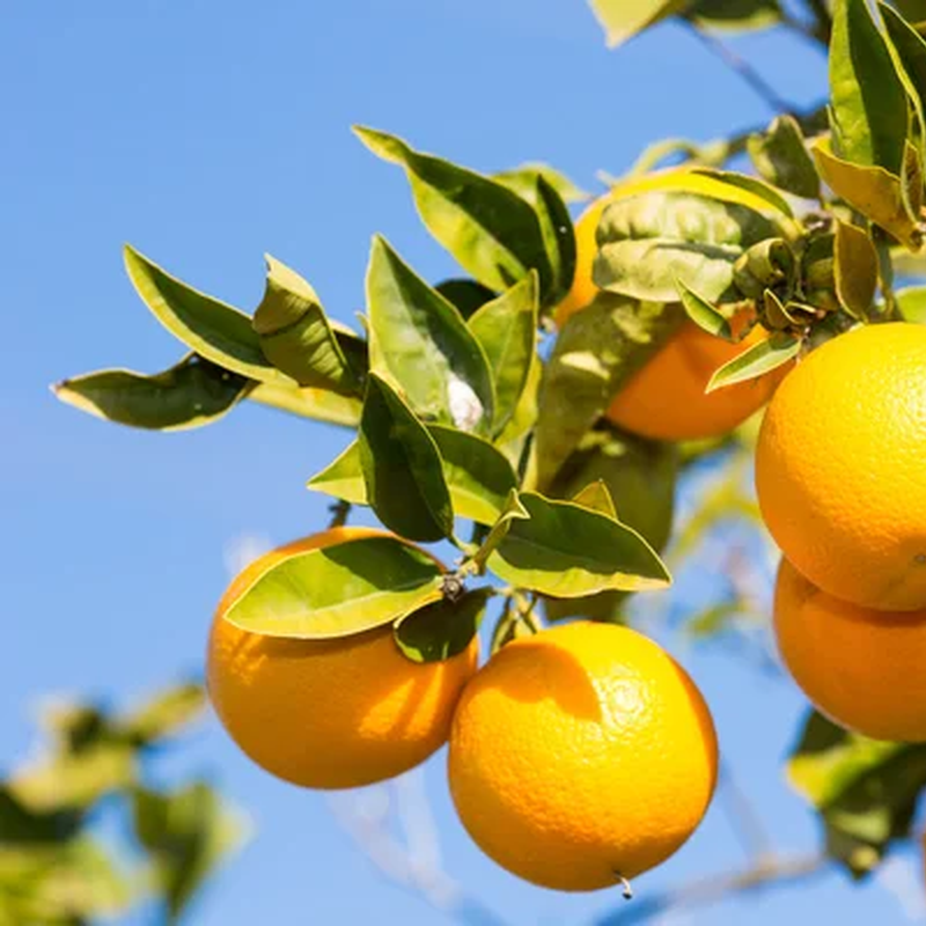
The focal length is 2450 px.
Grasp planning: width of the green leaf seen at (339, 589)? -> 2.5cm
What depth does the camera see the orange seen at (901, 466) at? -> 63.2cm
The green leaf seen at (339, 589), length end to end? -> 6.0cm
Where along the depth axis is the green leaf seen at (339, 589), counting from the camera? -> 67.9cm
